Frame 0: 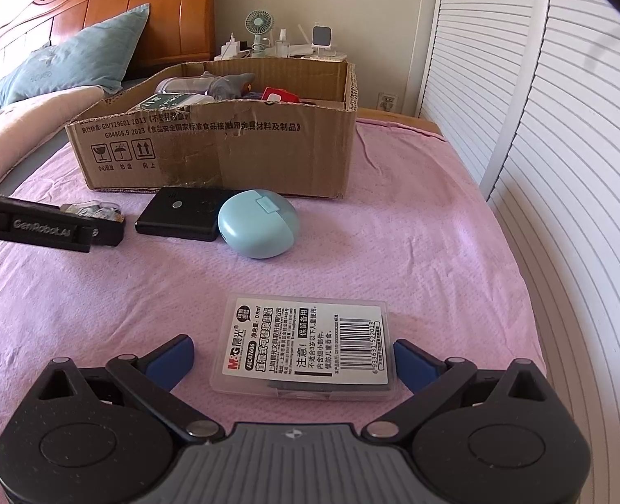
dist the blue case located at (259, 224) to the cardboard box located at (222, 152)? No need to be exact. 7 cm
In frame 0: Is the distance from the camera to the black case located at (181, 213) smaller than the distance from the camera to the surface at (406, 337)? No
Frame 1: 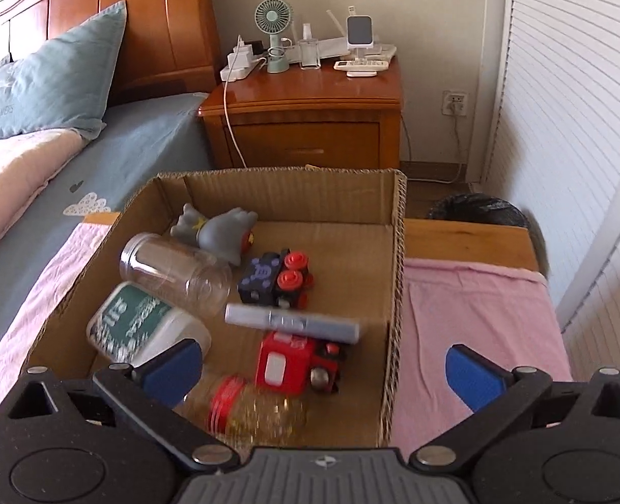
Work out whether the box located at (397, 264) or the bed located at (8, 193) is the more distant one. The bed
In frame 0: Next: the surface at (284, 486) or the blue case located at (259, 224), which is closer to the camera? The surface at (284, 486)
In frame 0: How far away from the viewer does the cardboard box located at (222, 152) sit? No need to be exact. 21 cm
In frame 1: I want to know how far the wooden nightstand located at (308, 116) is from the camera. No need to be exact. 82 cm
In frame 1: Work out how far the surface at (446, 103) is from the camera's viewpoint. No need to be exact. 112 cm
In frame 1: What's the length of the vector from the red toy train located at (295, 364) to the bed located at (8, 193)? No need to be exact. 78 cm
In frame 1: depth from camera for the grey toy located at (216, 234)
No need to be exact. 32 cm
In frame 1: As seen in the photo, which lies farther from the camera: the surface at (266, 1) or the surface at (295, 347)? The surface at (266, 1)
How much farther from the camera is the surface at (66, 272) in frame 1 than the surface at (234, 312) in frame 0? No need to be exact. 24 cm
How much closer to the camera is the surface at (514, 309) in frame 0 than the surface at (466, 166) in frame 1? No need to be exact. 110 cm
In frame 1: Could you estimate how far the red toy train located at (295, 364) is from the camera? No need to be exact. 21 cm
